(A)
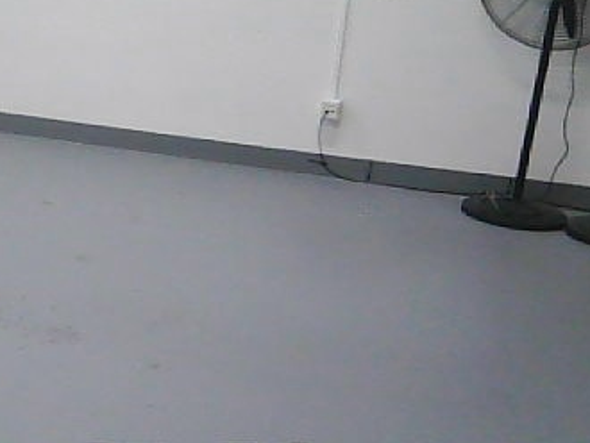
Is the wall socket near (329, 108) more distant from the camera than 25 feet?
No.
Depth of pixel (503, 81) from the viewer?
12.4 feet.
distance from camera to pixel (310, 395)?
6.7 feet.
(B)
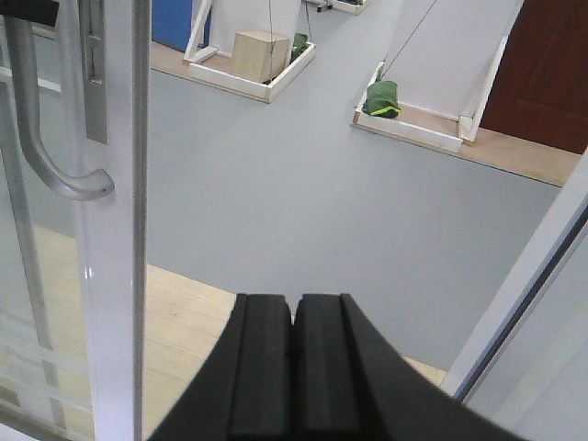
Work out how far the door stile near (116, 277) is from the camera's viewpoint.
2.0 feet.
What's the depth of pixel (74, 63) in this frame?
1.4 feet.
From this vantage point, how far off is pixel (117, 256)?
1.9 feet.
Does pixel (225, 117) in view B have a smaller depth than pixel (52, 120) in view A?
Yes.
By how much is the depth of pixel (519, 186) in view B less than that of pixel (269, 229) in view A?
2.5 feet.
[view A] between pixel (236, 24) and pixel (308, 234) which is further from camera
Pixel (236, 24).
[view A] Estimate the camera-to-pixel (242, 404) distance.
6.4 feet.
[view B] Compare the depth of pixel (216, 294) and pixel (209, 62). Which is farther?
Pixel (209, 62).
